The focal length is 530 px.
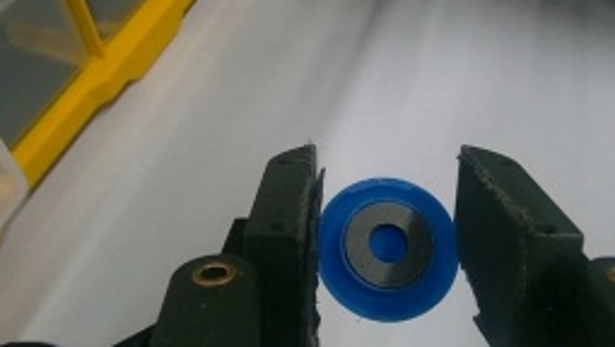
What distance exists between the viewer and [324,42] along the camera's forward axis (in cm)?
33.9

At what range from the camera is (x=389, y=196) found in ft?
0.295

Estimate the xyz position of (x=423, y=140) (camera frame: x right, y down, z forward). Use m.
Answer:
(0.066, -0.018, 0.292)

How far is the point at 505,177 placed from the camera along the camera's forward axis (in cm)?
8.8

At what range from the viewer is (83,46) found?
0.282m

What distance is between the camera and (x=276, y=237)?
7.4cm

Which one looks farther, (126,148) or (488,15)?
(488,15)

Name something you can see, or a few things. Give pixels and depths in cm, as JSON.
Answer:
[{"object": "small blue disc", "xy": [387, 251], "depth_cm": 8.8}]

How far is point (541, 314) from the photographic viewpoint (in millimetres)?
73

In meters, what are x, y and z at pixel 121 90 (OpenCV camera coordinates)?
(-0.108, -0.049, 0.314)

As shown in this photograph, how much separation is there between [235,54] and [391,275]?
0.889 feet

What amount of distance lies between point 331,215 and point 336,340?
156mm

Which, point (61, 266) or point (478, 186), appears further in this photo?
point (61, 266)

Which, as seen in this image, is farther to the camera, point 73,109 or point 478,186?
point 73,109

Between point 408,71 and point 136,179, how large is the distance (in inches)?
6.79

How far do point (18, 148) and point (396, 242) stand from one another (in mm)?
229

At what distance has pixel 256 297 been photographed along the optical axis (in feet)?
0.218

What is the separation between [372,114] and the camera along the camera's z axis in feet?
0.999
